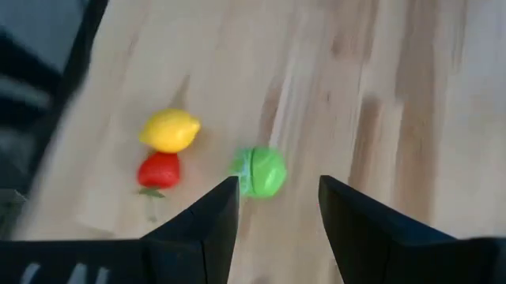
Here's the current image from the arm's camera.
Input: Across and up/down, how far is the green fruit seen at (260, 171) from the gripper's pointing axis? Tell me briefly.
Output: It's 8 millimetres left and 49 millimetres down.
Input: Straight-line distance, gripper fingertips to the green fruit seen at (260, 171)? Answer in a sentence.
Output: Measured at the fingertips, my distance to the green fruit seen at (260, 171) is 121 millimetres.
